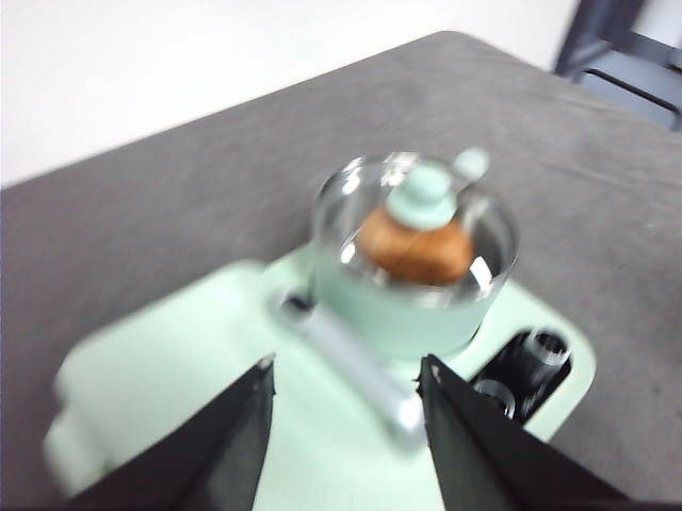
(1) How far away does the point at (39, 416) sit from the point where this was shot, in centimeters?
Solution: Looking through the camera, the point at (39, 416) is about 37.7 cm away.
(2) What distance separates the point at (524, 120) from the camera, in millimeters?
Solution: The distance between the lens and the point at (524, 120) is 772 mm.
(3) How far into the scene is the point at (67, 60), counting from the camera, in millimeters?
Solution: The point at (67, 60) sits 515 mm from the camera.
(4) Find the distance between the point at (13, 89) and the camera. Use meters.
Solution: In this image, the depth of the point at (13, 89) is roughly 0.494 m.
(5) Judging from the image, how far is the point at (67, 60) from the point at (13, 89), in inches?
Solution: Straight-line distance, the point at (67, 60) to the point at (13, 89): 2.4 in.
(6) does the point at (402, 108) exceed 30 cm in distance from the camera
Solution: yes
